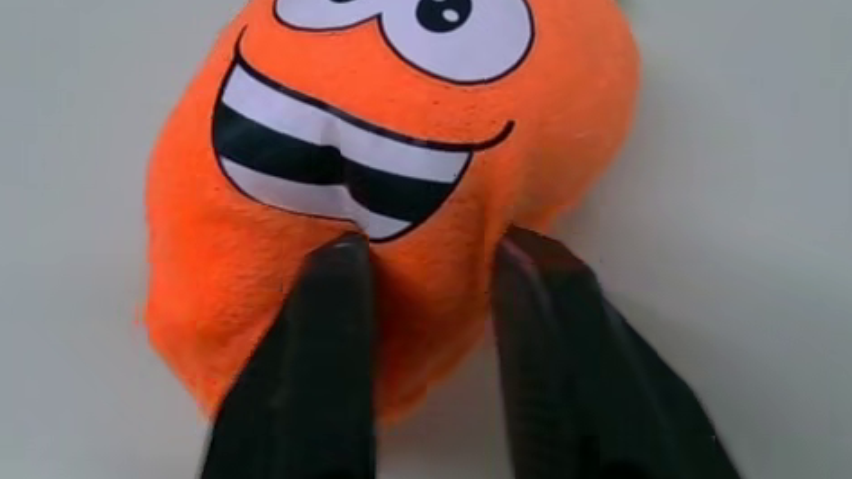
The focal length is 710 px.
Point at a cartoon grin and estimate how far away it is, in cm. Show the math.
Pixel: (294, 153)
Opposite edges: (213, 119), (457, 185)
Size in pixels = sqrt((457 - 213)^2 + (185 - 119)^2) = 253 px
True size ≈ 3.6 cm
Depth = focal length * true size / size in pixels = 710 * 3.6 / 253 = 10.1 cm
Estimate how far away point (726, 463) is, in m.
0.06
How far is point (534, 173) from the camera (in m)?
0.10
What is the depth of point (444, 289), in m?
0.10
